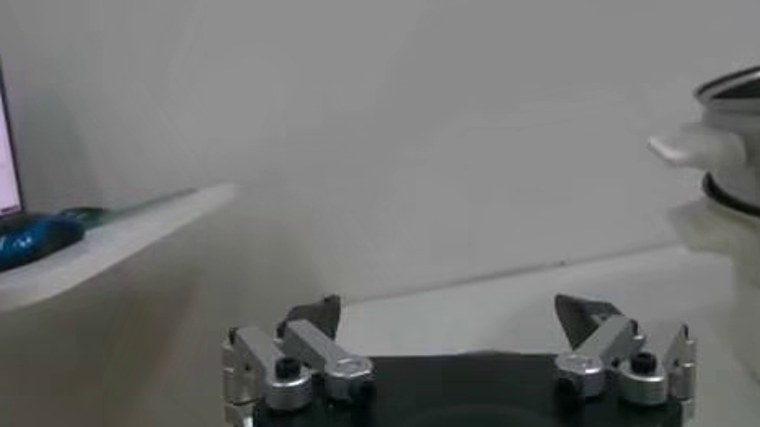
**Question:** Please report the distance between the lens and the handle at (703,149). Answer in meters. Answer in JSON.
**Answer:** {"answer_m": 0.342}

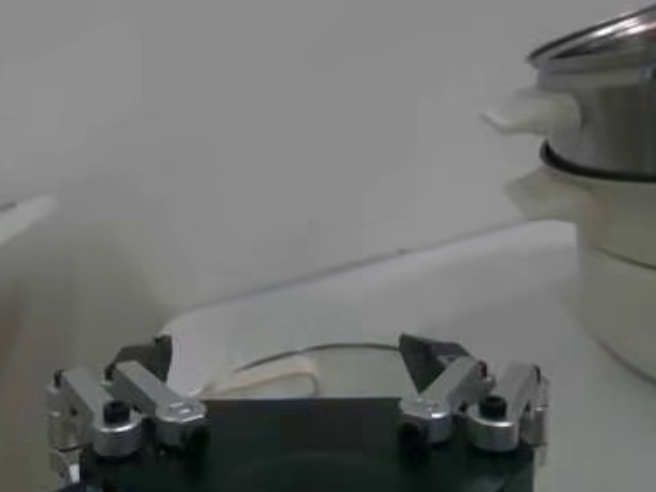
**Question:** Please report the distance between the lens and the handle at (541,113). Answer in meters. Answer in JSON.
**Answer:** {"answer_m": 0.345}

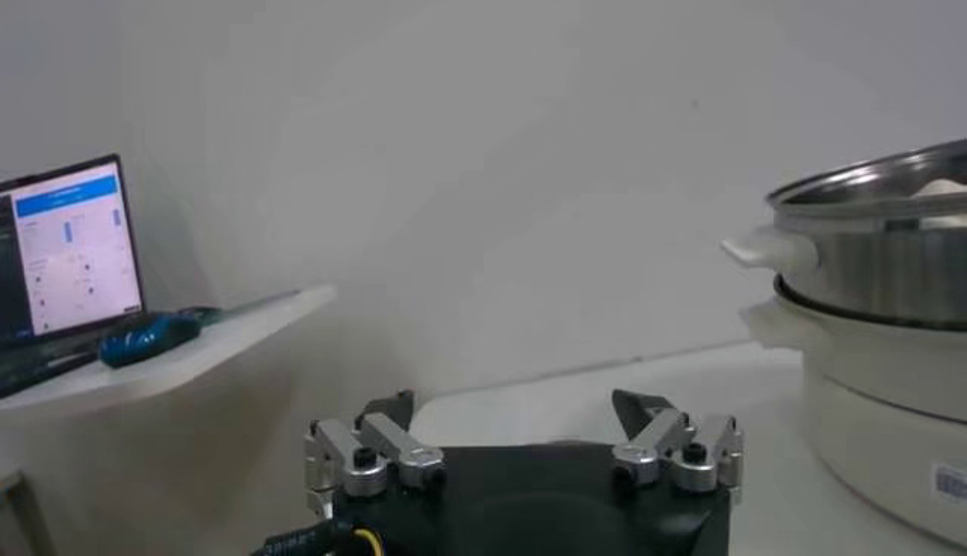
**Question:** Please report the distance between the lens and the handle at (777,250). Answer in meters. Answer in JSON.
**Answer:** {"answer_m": 0.335}

